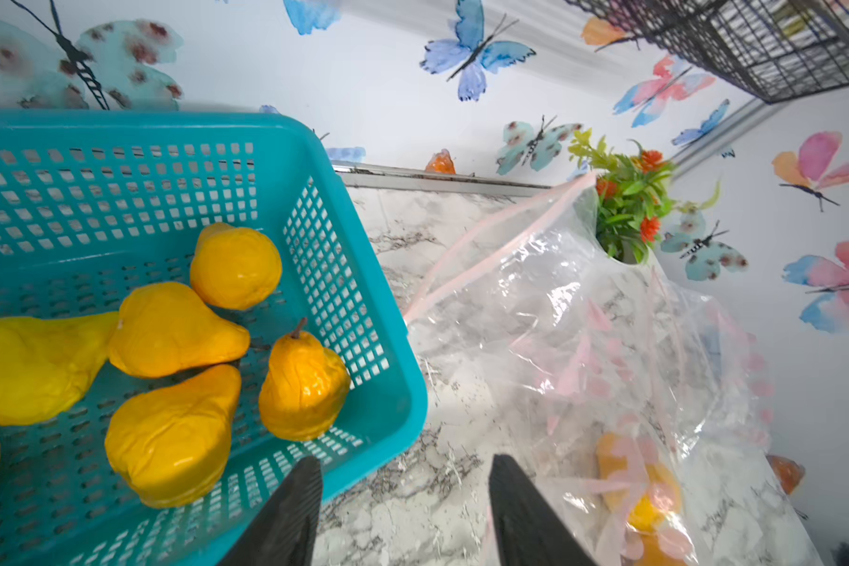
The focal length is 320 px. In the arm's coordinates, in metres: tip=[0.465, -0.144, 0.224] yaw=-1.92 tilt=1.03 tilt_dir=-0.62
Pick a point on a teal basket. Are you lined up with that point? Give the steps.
Teal basket: at (374, 295)
Spot straight below the gripper: (299, 473)
Error right in the image ≈ 0.023 m
Error up in the image ≈ 0.106 m
Image right, in the arm's axes = (cos(yaw), sin(yaw)) = (cos(-1.92), sin(-1.92)) = (-0.342, -0.940)
Image up, in the arm's axes = (-sin(yaw), cos(yaw)) = (0.940, -0.342)
Move = error right × image right + error up × image up = 0.023 × (-0.342, -0.940) + 0.106 × (0.940, -0.342) = (0.092, -0.058) m
Goal = tip + move = (0.465, -0.144) + (0.092, -0.058) = (0.557, -0.202) m
Distance to move = √(0.092² + (-0.058)²) = 0.109 m
Lined up (within 0.02 m)? 0.109 ≥ 0.02, so no
